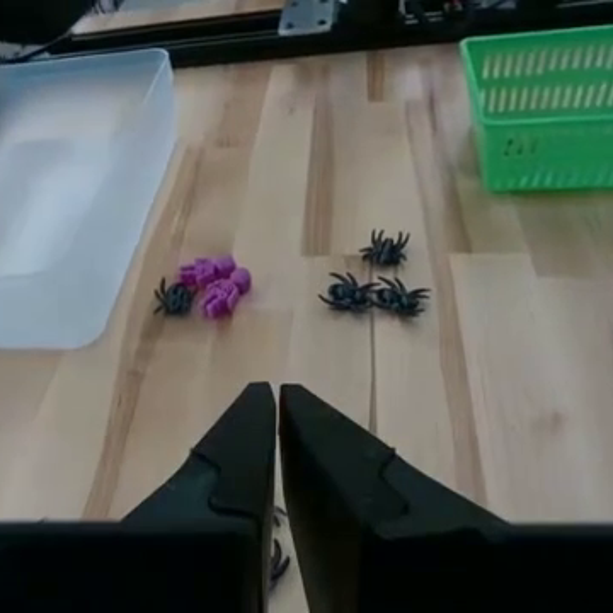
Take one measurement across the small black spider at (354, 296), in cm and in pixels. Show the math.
Actual size ≈ 2.4 cm
Edge pixels: (329, 287), (371, 302)
Size in pixels = √((371 − 329)² + (302 − 287)²) = 45 px
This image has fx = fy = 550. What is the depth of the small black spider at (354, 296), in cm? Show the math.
Distance = focal length × actual size / size in pixels = 550 × 2.4 / 45 = 29.3 cm
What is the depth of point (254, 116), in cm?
46.1
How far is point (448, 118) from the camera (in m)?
0.412
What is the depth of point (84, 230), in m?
0.289
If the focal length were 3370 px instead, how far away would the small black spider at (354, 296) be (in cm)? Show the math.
Distance = focal length × actual size / size in pixels = 3370 × 2.4 / 45 = 179.7 cm
